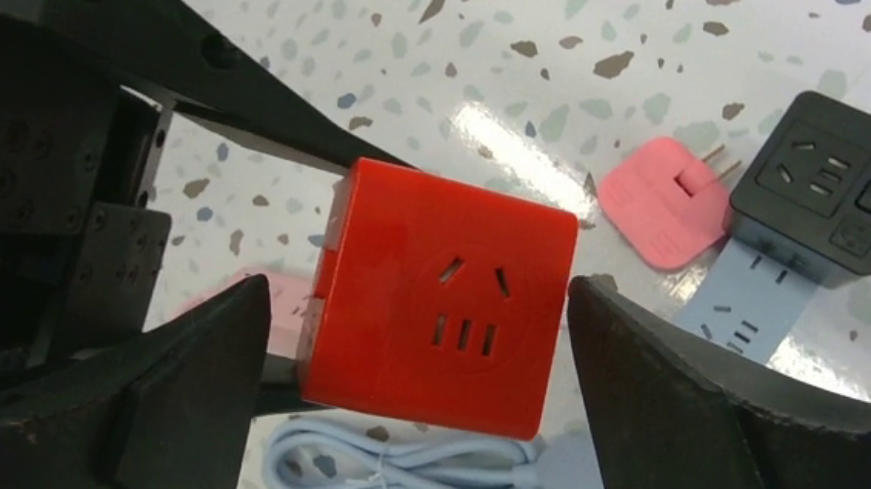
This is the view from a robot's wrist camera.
<question>When the gripper slides sideways to push the pink plug, which side of the gripper trails, right or left, from the camera's view?</question>
<answer>left</answer>
<question>With a gradient filter shading the lower part of the frame, which of the red socket cube at (442, 302) or the pink plug receives heavier shading?</question>
<answer>the red socket cube</answer>
<question>Which direction, right or left, would the black socket cube at (827, 202) travel in this view if relocated farther from the gripper on the same side?</question>
<answer>right</answer>
<question>If the lens is focused on the red socket cube at (442, 302), should I tell the photographer to turn the focus farther or nearer to sharpen the black socket cube at (827, 202)?</question>
<answer>farther</answer>
<question>Trimming a strip off just one side edge, which side, right or left, would you crop to cut out the red socket cube at (442, 302) but keep the pink plug?</question>
<answer>left</answer>
<question>Reading the objects left to right like words in a sentence, does the black socket cube at (827, 202) come after or before the red socket cube at (442, 302)?</question>
<answer>after</answer>
